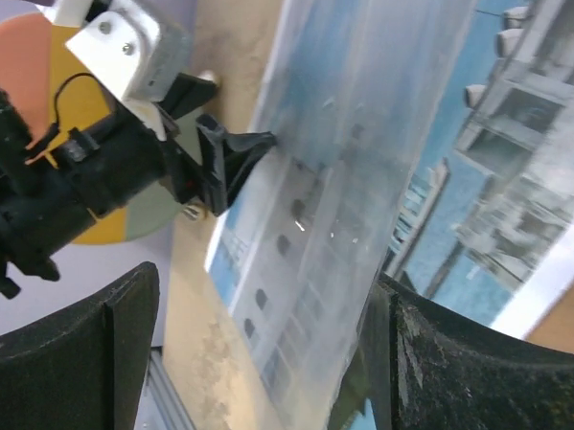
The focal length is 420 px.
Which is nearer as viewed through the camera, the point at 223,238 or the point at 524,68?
the point at 524,68

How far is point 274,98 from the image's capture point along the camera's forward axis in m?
0.371

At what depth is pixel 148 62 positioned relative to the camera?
207 mm

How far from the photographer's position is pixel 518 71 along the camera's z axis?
191mm

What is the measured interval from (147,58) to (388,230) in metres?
0.164

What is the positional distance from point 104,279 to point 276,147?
1.257 ft

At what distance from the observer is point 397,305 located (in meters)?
0.103

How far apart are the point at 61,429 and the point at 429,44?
0.783ft

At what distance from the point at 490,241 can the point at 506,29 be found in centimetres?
9.7

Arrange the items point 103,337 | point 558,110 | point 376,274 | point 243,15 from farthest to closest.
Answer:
point 243,15
point 376,274
point 558,110
point 103,337

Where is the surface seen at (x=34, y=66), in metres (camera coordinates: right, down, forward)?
(-0.232, -0.137, 0.369)

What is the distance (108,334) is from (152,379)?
2.110 ft

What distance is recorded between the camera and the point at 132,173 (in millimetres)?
271

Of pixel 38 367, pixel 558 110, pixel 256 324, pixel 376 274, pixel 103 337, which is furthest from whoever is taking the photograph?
pixel 256 324

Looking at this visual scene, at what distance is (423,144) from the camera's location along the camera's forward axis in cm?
23.3

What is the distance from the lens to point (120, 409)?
10.2cm

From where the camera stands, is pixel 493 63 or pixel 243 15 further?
pixel 243 15

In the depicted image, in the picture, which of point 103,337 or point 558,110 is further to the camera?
point 558,110

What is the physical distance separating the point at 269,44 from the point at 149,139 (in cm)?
16.9

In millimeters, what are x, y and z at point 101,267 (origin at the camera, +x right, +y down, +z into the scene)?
(-275, 78, 594)

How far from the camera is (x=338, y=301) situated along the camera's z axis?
0.945 feet

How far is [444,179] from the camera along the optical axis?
22.1cm

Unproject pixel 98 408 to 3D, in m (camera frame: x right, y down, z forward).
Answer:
(-0.042, 0.043, 0.088)
